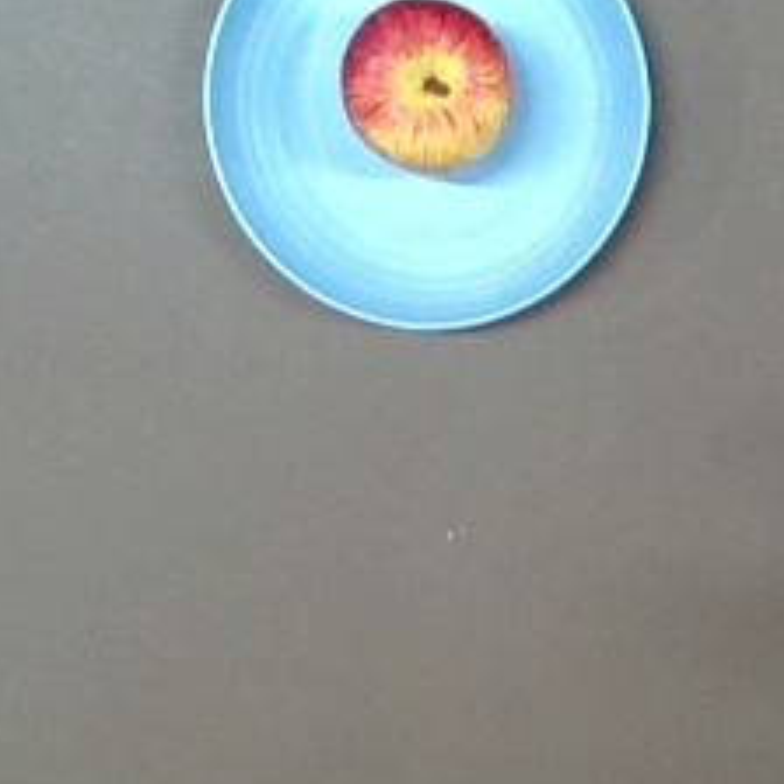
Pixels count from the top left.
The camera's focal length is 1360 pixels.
Is the small round red apple located at (428, 68) or the blue plate located at (404, 250) longer in real life? the blue plate
For the small round red apple located at (428, 68) to reach the blue plate located at (404, 250), which vertical direction in the image does it need to move? down
